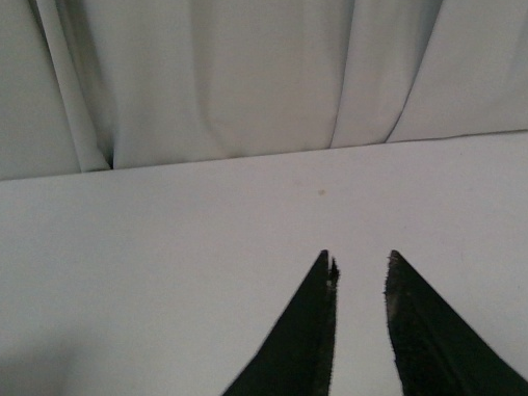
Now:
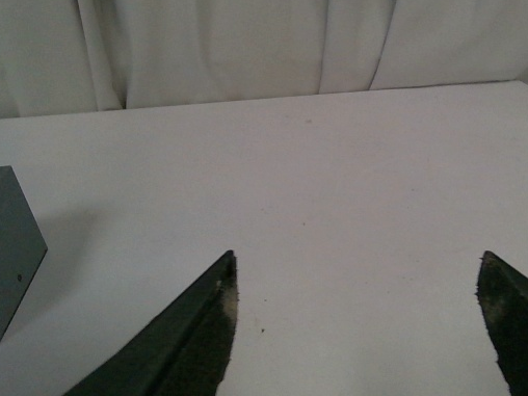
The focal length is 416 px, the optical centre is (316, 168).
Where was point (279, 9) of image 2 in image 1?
[289, 64]
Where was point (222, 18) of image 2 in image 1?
[224, 73]
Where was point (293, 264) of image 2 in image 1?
out of view
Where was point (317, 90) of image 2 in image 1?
[329, 145]
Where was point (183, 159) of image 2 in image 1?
[178, 251]
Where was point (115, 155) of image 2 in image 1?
[99, 244]
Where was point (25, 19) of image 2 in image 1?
out of view
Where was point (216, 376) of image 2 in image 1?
on the gripper
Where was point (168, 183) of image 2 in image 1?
[161, 291]
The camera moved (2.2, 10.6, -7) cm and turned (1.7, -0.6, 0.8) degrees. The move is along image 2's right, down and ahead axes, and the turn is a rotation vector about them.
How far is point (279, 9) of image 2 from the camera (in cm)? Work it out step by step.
Same point in image 1: (289, 64)
Lens distortion: small
Without the rotation = (289, 64) rotated by (-1.7, 0.6, -0.8) degrees = (292, 77)
Disparity in y = 77 - 9 = 68 px
Pixels from centre = 77 - 168 = -91 px
Depth = (focal length * move down - pixels from centre * move ahead) / disparity = (416 * 10.6 - (-91) * (-7)) / 68 = (4409.6 - 637) / 68 = 3772.6 / 68 = 55.5 cm
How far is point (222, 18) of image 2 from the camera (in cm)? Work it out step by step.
Same point in image 1: (224, 73)
Lens distortion: small
Without the rotation = (224, 73) rotated by (-1.7, 0.6, -0.8) degrees = (228, 87)
Disparity in y = 87 - 18 = 69 px
Pixels from centre = 87 - 168 = -81 px
Depth = (focal length * move down - pixels from centre * move ahead) / disparity = (416 * 10.6 - (-81) * (-7)) / 69 = (4409.6 - 567) / 69 = 3842.6 / 69 = 55.7 cm
